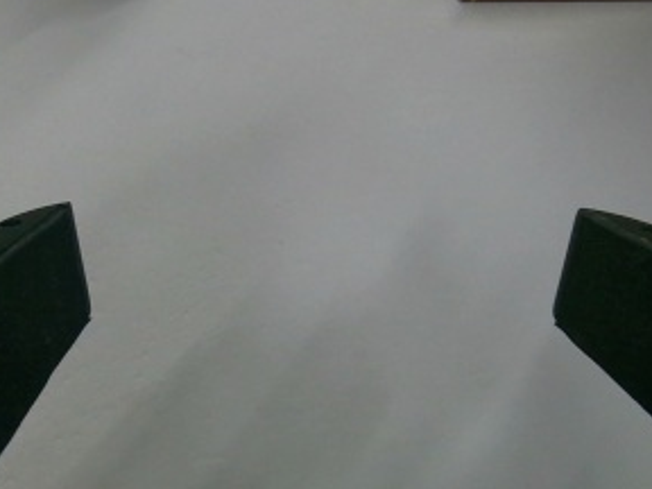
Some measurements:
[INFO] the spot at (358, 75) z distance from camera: 17.9 centimeters
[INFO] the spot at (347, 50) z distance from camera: 18.5 centimeters
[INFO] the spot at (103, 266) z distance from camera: 14.1 centimeters
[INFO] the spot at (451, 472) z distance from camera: 12.1 centimeters
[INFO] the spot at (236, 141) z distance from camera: 16.4 centimeters
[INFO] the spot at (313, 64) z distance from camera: 18.1 centimeters
